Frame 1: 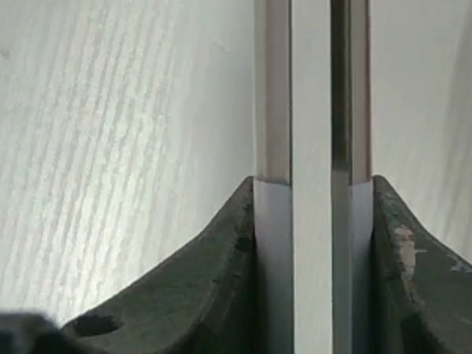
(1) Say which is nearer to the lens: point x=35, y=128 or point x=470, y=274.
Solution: Point x=470, y=274.
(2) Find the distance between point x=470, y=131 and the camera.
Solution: 8.1in.
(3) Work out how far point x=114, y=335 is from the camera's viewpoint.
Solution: 2.9in.
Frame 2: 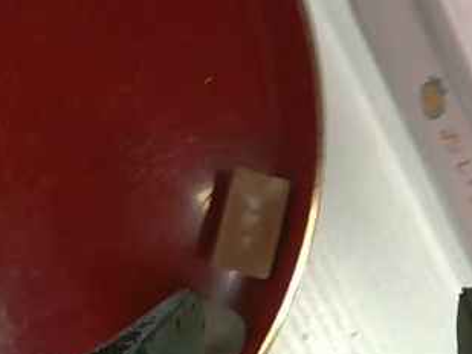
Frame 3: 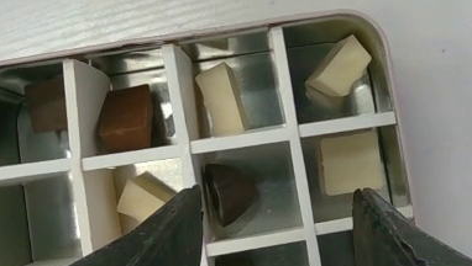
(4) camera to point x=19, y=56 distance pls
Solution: 11.3in.
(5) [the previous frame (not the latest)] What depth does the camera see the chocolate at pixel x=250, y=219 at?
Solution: 9.2in.
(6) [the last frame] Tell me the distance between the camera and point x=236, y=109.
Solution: 9.9in.
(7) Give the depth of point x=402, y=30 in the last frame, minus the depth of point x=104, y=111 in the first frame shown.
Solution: 2.8in.
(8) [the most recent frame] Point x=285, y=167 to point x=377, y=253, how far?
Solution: 6.3in.
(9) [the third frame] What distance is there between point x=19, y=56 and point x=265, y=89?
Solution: 5.1in.
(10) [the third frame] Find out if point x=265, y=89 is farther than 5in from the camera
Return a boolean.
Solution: True
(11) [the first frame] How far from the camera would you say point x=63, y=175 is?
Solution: 8.1in.
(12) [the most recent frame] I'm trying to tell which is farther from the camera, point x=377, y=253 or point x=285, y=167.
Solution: Point x=285, y=167.
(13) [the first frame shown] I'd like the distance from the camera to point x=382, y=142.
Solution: 8.1in.
